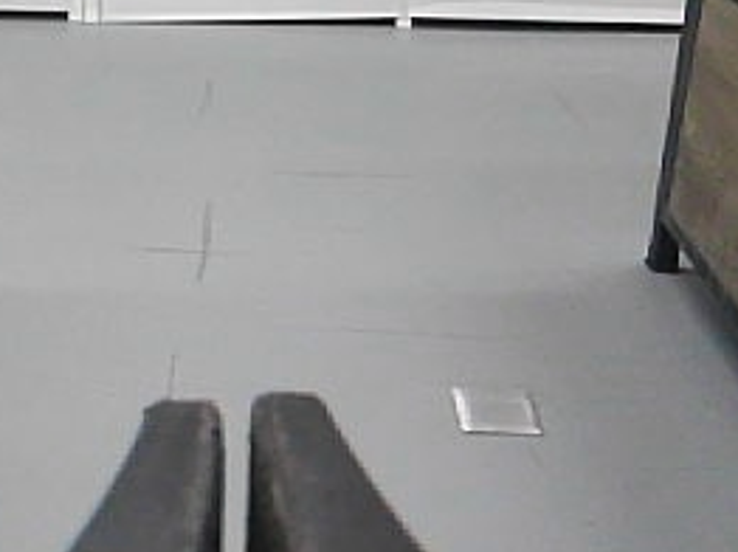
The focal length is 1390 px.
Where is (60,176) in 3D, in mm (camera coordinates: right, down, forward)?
(-618, -198, 2742)

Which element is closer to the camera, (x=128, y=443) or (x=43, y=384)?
(x=128, y=443)

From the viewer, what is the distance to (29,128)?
3008 millimetres

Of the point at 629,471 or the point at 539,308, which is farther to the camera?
the point at 539,308

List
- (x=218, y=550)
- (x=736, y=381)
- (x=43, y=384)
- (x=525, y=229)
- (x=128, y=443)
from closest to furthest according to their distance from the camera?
(x=218, y=550), (x=128, y=443), (x=43, y=384), (x=736, y=381), (x=525, y=229)

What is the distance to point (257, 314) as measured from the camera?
7.389 feet

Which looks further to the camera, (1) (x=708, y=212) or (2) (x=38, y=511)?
(1) (x=708, y=212)

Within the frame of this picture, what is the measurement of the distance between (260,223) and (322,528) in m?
2.498

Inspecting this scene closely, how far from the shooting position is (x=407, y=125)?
3133mm

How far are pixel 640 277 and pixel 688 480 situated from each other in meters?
0.636

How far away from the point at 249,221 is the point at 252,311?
37.0 centimetres

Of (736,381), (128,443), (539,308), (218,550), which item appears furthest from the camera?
(539,308)

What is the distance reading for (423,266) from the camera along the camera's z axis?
2.458 m

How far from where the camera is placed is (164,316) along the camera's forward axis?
2220 millimetres

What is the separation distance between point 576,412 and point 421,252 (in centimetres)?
57.4

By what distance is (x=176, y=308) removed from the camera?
225.4 cm

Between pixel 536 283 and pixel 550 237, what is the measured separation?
20.3cm

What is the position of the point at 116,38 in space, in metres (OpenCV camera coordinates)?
(-0.680, -0.642, 3.680)

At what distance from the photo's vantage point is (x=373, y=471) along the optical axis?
186.6 cm

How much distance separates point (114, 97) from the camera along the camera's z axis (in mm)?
3218

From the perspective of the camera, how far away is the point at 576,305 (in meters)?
2.356

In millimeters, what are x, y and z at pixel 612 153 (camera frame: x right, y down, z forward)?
(517, -266, 3047)

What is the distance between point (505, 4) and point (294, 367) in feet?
6.754
